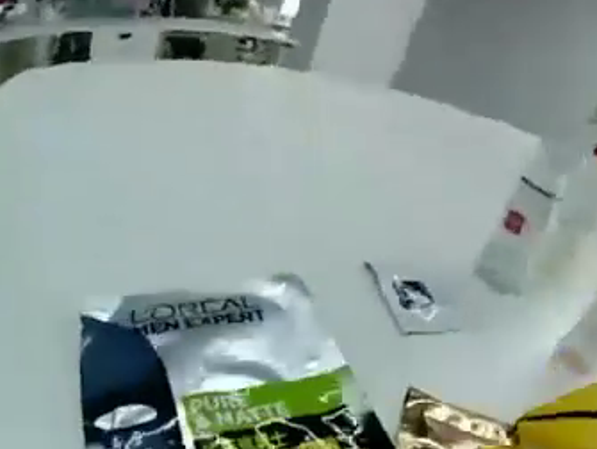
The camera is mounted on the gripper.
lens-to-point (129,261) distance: 202 millimeters
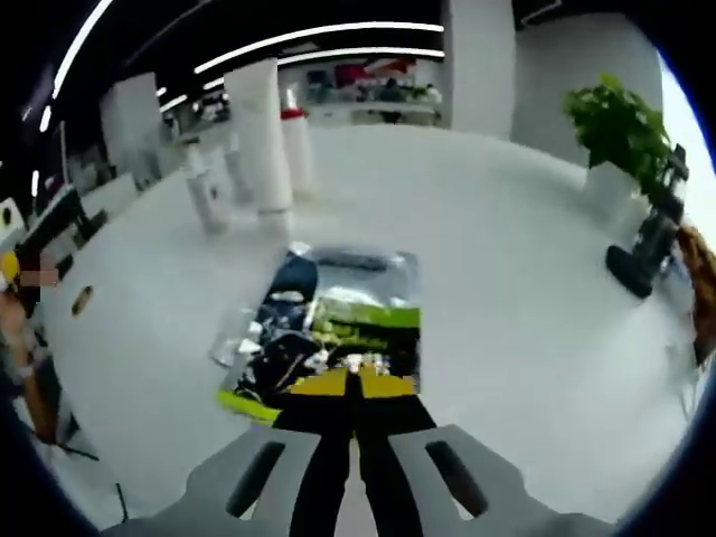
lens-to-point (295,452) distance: 51 millimeters
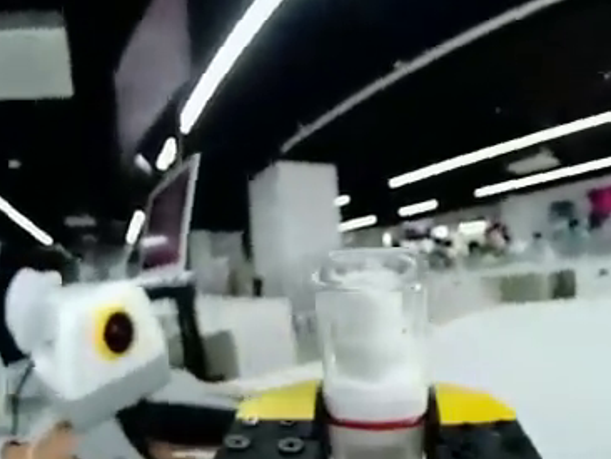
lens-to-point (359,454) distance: 90 millimeters
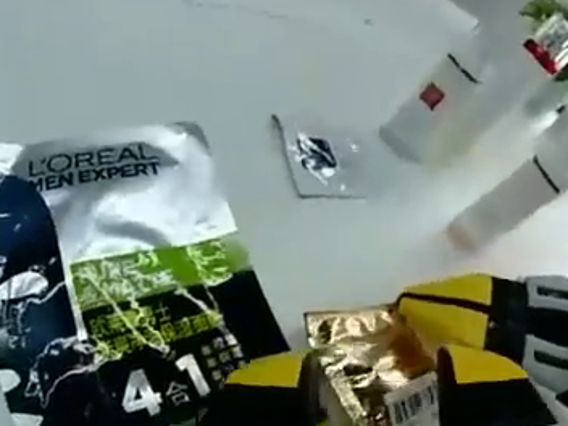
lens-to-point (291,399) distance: 81 millimeters
